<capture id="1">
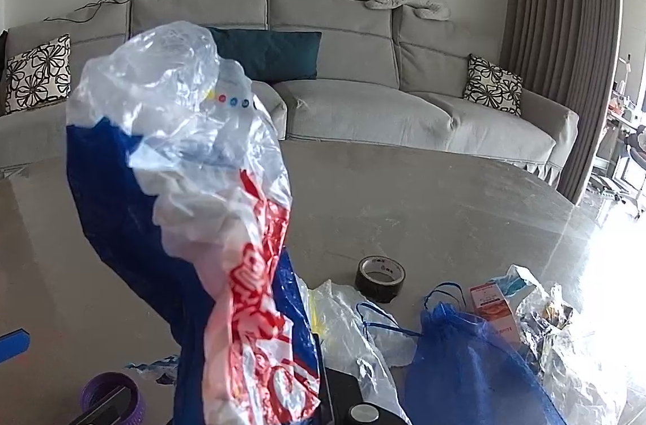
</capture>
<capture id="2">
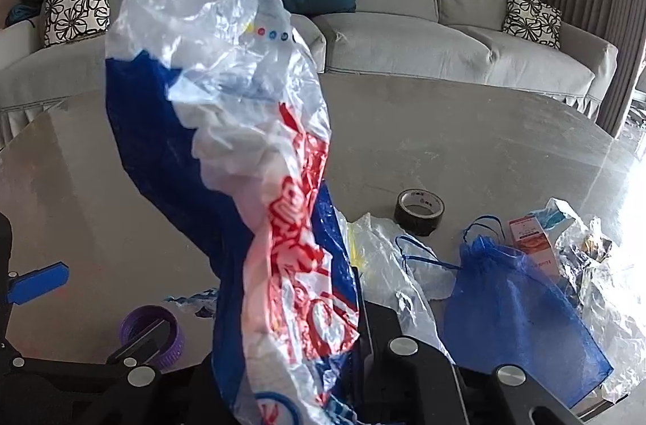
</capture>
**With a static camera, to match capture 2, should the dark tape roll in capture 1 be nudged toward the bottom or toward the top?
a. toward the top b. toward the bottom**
a

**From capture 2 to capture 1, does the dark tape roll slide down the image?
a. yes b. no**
a

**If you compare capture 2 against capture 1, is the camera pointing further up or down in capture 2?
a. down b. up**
a

